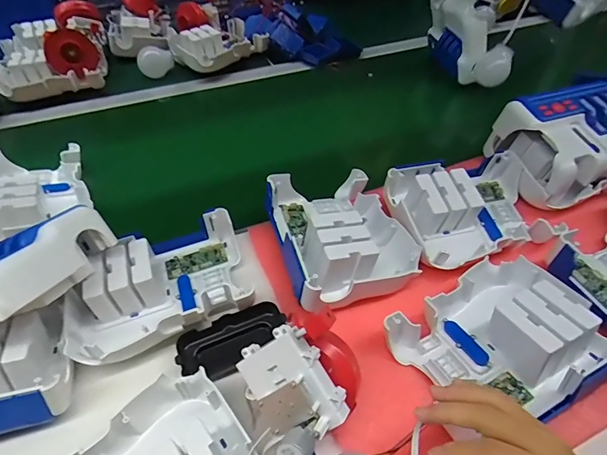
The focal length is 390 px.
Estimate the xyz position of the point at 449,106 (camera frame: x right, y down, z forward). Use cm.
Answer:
(31.1, -25.8, 84.3)

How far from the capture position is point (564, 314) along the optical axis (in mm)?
355

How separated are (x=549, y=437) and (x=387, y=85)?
786 millimetres

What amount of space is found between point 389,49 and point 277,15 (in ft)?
0.864

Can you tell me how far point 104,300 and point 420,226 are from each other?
1.192ft

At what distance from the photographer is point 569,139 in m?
0.494

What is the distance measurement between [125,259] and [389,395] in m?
0.298

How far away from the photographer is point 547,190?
1.634 ft

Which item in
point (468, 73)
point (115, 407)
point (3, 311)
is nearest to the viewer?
point (3, 311)

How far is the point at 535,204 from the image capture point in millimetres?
529

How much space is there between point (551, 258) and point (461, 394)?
0.255m

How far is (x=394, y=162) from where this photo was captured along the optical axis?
103.3 cm

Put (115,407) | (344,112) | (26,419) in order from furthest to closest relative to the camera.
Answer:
(344,112), (115,407), (26,419)

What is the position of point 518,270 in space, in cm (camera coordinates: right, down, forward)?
(23.1, 4.6, 42.6)

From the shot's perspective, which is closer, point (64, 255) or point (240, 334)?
point (64, 255)

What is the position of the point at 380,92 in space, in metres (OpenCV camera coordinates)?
(0.177, -0.311, 0.908)

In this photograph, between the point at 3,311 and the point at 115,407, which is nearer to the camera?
the point at 3,311

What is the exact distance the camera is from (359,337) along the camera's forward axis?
0.408 m

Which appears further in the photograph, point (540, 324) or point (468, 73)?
point (468, 73)

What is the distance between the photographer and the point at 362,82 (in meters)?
0.919

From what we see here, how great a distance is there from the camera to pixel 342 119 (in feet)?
3.365

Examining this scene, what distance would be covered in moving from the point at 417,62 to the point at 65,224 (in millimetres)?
762

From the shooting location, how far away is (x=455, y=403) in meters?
0.269
